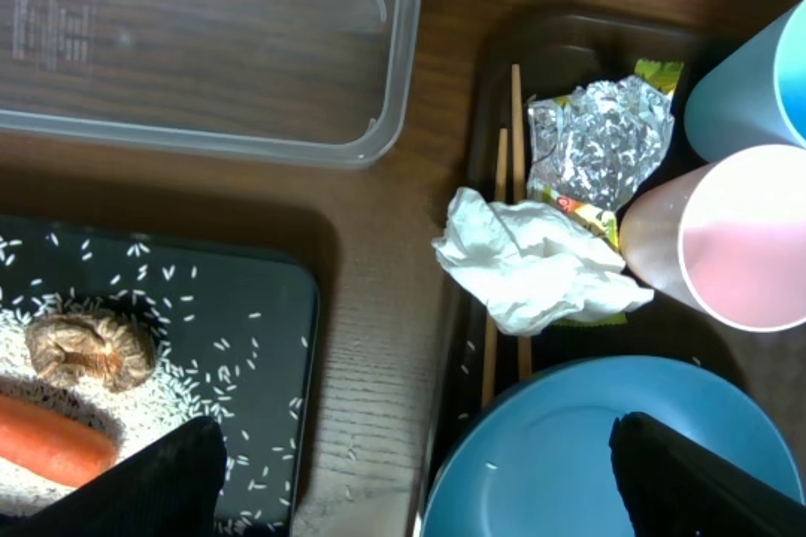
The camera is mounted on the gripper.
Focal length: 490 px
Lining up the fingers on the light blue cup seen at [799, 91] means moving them 19.8 centimetres to the right and 4.5 centimetres up.
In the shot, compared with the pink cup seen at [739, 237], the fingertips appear lower.
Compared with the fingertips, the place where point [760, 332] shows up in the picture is higher.
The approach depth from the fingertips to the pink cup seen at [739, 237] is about 15.5 centimetres.
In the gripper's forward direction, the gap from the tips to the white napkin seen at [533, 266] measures 15.0 centimetres.
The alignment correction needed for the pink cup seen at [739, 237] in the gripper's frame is 16.2 centimetres to the right and 2.1 centimetres down.
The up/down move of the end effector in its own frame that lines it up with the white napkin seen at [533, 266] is 3.4 centimetres down.
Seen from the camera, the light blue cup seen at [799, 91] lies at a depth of 25.0 centimetres.
